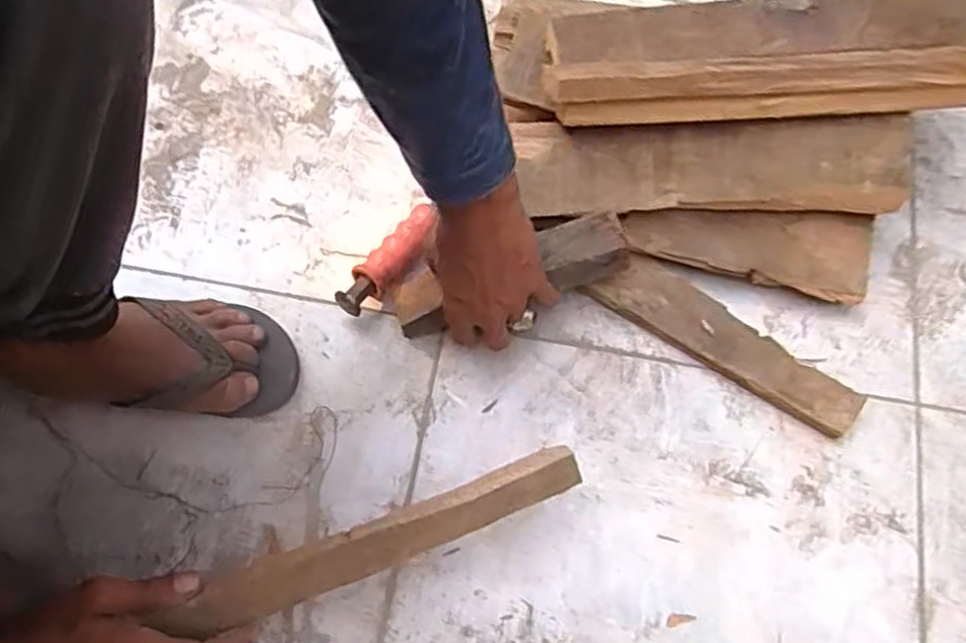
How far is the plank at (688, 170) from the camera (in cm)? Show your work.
Opposite edges: (518, 175), (913, 168)
True size ≈ 31.9 cm
Size in pixels = √((913 - 518)² + (175 - 168)²) = 395 px
Focal length ≈ 660 px
Depth = focal length × true size / size in pixels = 660 × 31.9 / 395 = 53.3 cm
